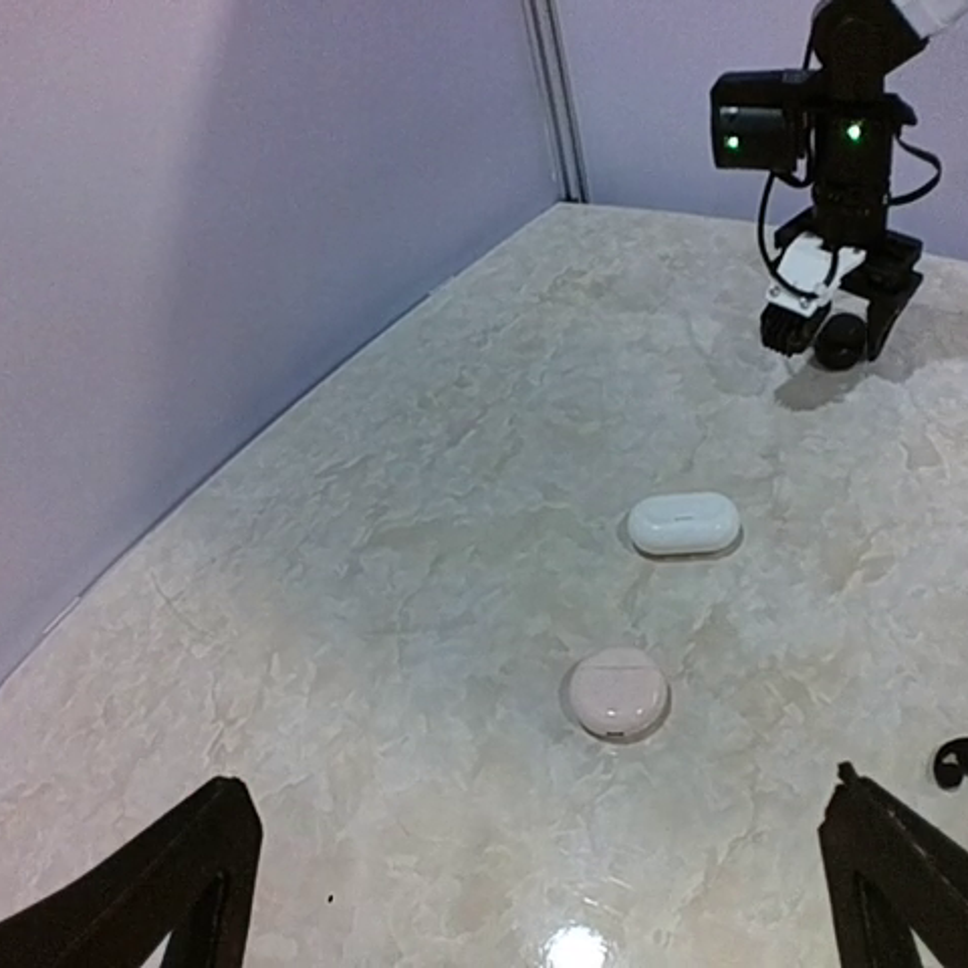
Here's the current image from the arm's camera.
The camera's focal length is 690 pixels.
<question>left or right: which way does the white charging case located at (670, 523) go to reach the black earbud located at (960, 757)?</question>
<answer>Right</answer>
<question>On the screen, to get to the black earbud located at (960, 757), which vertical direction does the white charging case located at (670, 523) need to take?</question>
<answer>Down</answer>
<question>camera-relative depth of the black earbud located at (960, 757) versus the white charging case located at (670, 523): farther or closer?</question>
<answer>Closer</answer>
